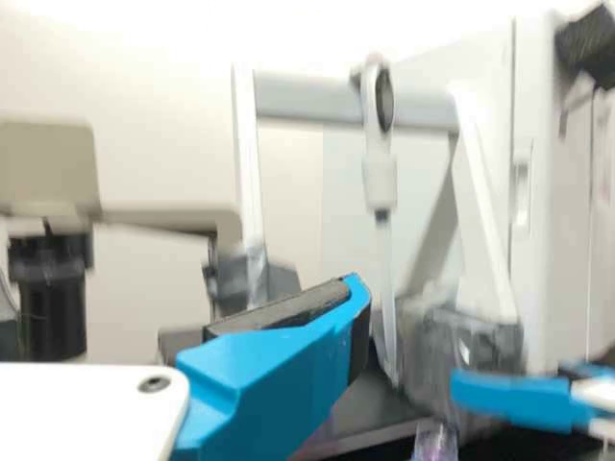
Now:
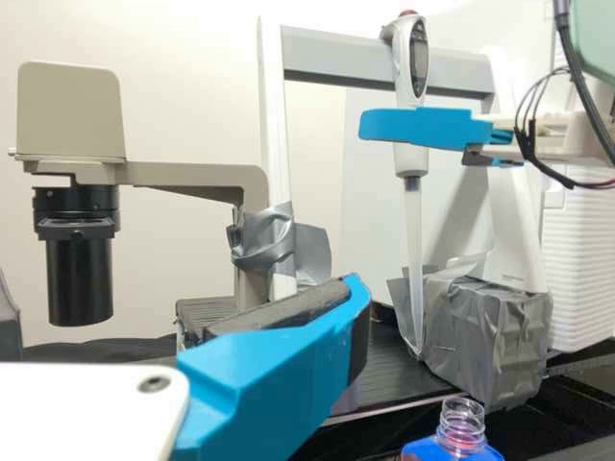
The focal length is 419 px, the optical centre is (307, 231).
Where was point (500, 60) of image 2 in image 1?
[463, 98]
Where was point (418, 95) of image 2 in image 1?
[385, 135]
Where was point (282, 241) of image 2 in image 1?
[256, 281]
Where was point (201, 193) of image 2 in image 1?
[176, 233]
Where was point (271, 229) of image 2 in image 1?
[245, 269]
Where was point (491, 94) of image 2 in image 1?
[456, 134]
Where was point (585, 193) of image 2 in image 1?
[548, 223]
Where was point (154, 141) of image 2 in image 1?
[135, 171]
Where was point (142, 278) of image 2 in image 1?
[123, 307]
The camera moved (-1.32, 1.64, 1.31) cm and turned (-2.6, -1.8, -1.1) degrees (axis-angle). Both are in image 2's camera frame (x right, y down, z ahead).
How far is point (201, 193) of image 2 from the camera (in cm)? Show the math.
Match in image 1: (176, 233)
Lens distortion: small
Without the rotation = (176, 233) rotated by (2.6, 1.8, 1.1) degrees = (190, 212)
Parallax in y = 212 - 193 = 19 px
Pixels from centre = 212 - 231 = -19 px
Depth = (focal length * move down - pixels from centre * move ahead) / parallax = (419 * 1.64 - (-19) * 1.31) / 19 = (687.16 - (-24.89)) / 19 = 712.05 / 19 = 37.5 cm
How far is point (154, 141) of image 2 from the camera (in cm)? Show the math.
Match in image 1: (135, 171)
Lens distortion: small
Without the rotation = (135, 171) rotated by (2.6, 1.8, 1.1) degrees = (150, 149)
Parallax in y = 149 - 141 = 8 px, too small to triangulate
Depth: about 100.0 cm
